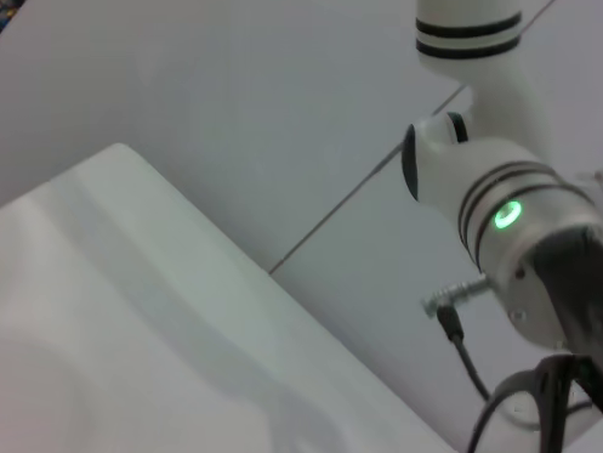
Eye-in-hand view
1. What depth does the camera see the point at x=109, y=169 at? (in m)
0.66 m.
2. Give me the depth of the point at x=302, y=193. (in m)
0.77 m.
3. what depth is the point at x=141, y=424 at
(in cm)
43 cm.
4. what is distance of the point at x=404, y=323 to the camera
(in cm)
80 cm.
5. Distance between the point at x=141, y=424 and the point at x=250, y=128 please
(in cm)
40 cm.
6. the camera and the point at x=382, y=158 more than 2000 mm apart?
No.
